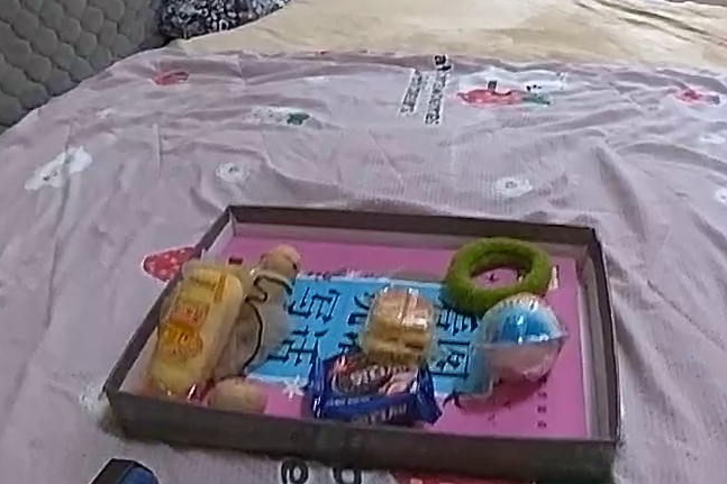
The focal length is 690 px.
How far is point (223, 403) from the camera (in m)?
0.379
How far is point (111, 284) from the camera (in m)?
0.511
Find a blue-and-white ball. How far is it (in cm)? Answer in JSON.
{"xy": [516, 336], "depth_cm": 39.4}
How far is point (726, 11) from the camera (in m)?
1.495
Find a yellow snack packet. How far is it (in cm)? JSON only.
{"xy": [191, 326], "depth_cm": 40.1}
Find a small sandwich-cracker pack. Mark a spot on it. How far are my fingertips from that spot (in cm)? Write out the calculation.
Where the fingertips would meet: pixel (456, 454), depth ≈ 12.9 cm
Small sandwich-cracker pack: pixel (398, 320), depth ≈ 40.3 cm
Ahead = object depth - fingertip depth = 40.3 - 12.9 = 27.4 cm
Right of the fingertips ≈ -3.2 cm
Down from the fingertips ≈ -0.4 cm
Total distance = sqrt(ahead^2 + right^2 + down^2) = sqrt(27.4^2 + (-3.2)^2 + (-0.4)^2) = 27.6 cm
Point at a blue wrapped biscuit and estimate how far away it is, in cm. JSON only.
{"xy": [372, 384], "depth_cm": 39.3}
